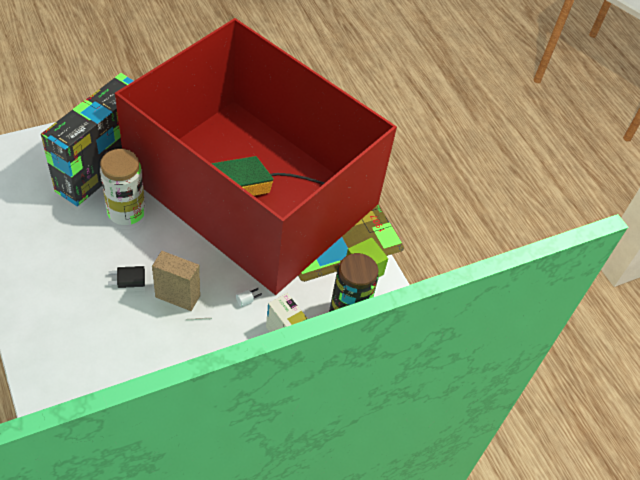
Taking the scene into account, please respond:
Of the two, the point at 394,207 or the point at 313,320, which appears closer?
the point at 313,320

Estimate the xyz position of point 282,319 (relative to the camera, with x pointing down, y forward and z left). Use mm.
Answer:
(132, 1401, 62)

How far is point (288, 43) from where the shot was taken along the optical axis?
3.031 m

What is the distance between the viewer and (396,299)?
879 mm

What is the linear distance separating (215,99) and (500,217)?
1.215 m

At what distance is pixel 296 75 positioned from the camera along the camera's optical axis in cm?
159.6

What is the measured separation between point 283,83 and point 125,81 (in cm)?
29.9

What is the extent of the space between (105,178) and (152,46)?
1.589 meters

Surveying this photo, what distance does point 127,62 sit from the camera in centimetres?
289.5

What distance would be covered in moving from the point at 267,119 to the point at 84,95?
4.103ft

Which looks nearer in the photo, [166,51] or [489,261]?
[489,261]

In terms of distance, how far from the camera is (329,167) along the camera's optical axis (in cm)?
170.2

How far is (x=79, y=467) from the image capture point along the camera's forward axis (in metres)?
0.852

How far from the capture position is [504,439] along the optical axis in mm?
2196

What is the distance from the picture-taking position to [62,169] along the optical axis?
152.8cm

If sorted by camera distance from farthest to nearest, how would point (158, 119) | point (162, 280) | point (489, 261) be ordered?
point (158, 119)
point (162, 280)
point (489, 261)

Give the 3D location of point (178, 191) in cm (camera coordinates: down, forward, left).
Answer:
(-8.8, 153.8, 25.8)
